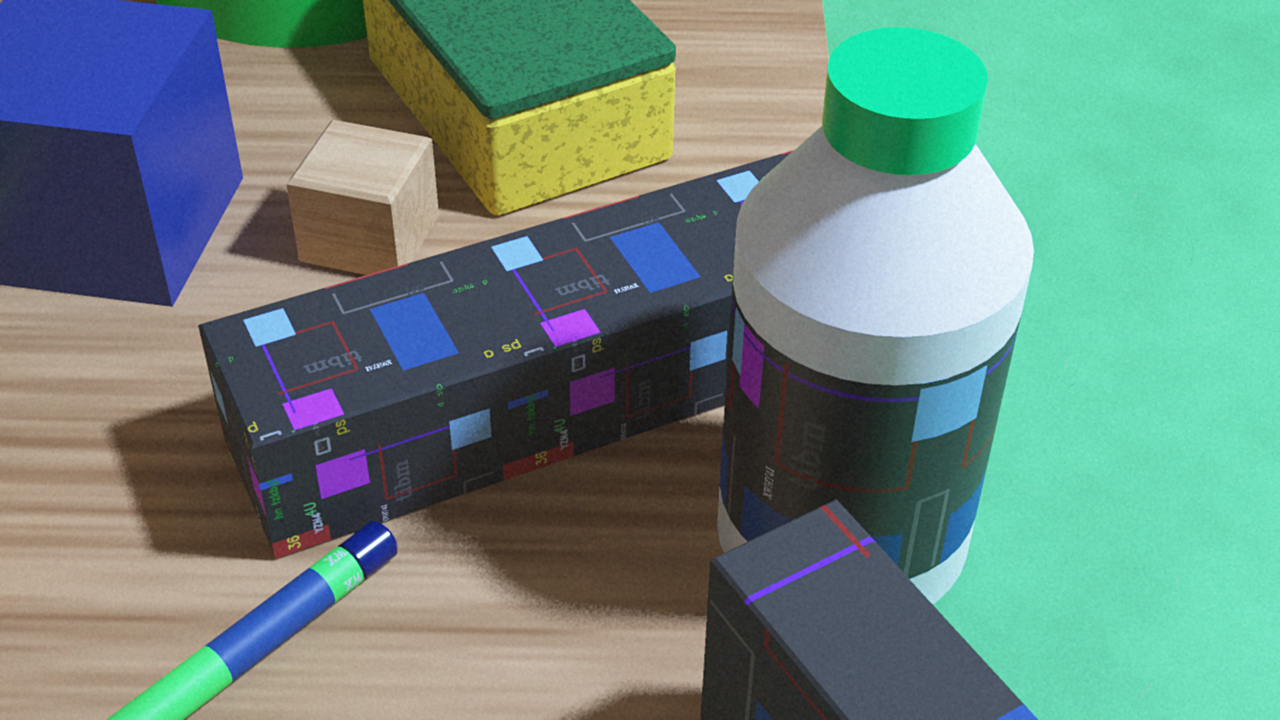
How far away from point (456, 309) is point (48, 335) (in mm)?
125

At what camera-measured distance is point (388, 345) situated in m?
0.400

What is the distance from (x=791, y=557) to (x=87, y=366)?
0.716 feet

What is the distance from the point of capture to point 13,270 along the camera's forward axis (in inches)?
18.41

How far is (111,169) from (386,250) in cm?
7.5

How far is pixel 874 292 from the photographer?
327 mm

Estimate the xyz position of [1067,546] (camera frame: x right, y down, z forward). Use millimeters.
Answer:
(103, 45, 412)

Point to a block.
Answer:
(363, 198)

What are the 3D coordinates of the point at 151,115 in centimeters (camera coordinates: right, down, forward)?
(-12.5, -6.3, 43.7)

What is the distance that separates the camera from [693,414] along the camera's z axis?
17.24 inches

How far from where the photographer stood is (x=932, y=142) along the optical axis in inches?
12.41

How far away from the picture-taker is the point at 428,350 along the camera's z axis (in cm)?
39.9

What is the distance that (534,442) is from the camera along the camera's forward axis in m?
0.417

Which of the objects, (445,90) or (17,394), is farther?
(445,90)

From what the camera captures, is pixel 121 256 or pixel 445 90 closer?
pixel 121 256

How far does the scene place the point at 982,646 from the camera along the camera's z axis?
0.391 m

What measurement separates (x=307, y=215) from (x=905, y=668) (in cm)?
23.2

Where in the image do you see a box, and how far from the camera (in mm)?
[479,360], 396 mm

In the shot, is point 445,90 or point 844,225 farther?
point 445,90
